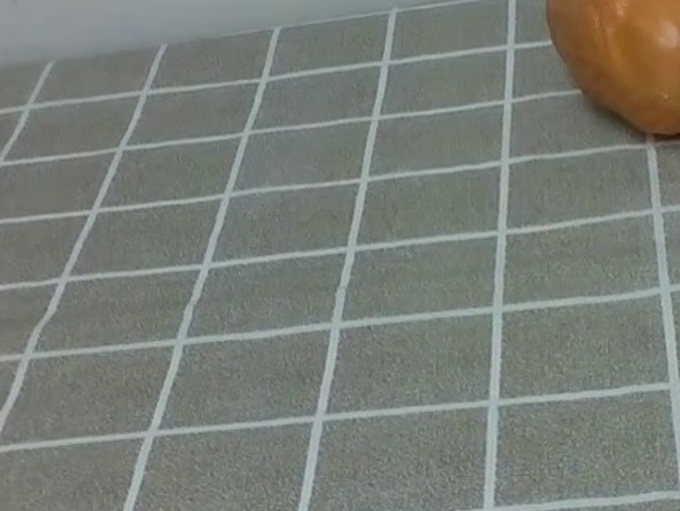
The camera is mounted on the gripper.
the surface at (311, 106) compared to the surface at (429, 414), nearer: surface at (429, 414)
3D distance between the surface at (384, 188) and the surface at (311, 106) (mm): 57
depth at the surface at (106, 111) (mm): 479
